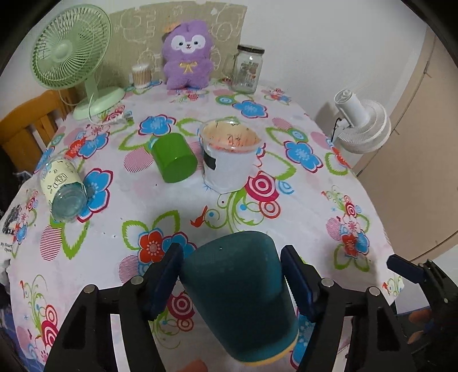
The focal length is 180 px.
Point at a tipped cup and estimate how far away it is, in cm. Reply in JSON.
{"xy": [175, 160], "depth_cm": 19.7}
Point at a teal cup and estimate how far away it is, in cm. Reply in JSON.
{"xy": [238, 298], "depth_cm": 8.6}
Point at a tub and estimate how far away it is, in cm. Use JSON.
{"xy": [229, 163], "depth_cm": 19.2}
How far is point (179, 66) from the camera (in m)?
0.348
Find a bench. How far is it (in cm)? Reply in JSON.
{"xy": [301, 205], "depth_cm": 23.9}
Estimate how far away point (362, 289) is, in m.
0.175
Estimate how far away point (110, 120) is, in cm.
28.4
